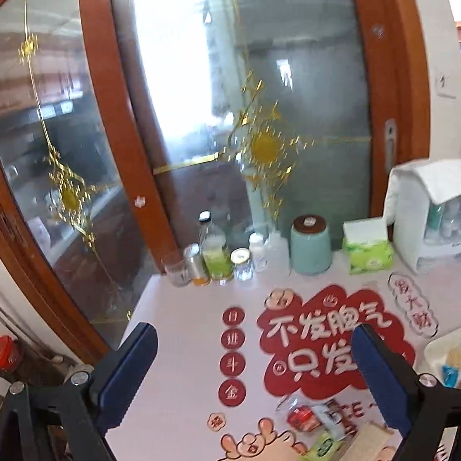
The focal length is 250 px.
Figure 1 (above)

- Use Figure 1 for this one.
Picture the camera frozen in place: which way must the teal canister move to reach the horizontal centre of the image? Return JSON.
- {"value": "left"}
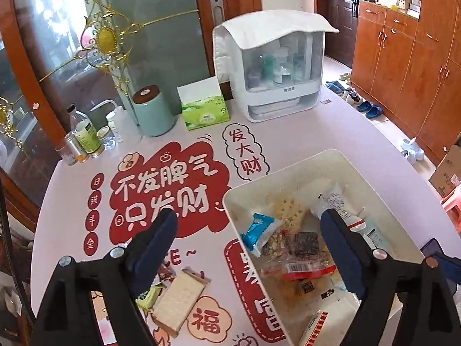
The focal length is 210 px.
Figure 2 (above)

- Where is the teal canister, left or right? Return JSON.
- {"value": "left"}
